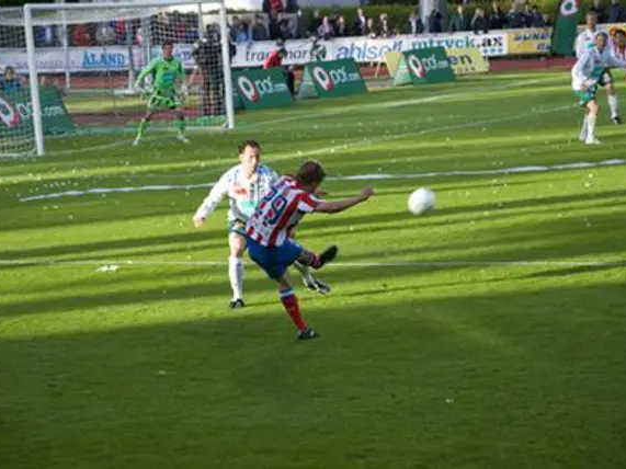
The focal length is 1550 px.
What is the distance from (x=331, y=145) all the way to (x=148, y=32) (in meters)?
14.7

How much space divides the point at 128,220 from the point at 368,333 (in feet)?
28.6

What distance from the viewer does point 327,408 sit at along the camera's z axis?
1070 cm

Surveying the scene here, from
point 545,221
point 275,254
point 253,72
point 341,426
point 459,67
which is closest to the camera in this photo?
point 341,426

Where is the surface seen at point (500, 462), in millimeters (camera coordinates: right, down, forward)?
(1112, 1356, 9191)

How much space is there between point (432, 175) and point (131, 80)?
2223 centimetres

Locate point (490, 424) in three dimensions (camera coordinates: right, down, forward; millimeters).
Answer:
(1150, 1231, 10027)

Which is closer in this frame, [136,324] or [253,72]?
[136,324]

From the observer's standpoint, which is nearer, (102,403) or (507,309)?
(102,403)

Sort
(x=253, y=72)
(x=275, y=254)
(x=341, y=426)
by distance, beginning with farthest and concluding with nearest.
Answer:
1. (x=253, y=72)
2. (x=275, y=254)
3. (x=341, y=426)

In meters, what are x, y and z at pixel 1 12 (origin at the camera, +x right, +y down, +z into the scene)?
(-6.97, -4.97, 34.63)

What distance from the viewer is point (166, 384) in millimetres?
11661

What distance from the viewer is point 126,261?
17.8 metres

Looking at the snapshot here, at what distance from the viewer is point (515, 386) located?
1102cm

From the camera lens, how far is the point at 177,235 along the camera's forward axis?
64.6 feet

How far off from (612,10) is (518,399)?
52.6 metres

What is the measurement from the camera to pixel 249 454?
9.66 meters

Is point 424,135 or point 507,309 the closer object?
point 507,309

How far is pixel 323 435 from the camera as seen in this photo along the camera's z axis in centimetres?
1001

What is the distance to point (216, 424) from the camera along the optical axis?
1040cm

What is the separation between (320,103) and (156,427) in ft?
116

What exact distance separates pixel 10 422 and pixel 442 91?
37.0 meters

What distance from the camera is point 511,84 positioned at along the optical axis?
47645 mm
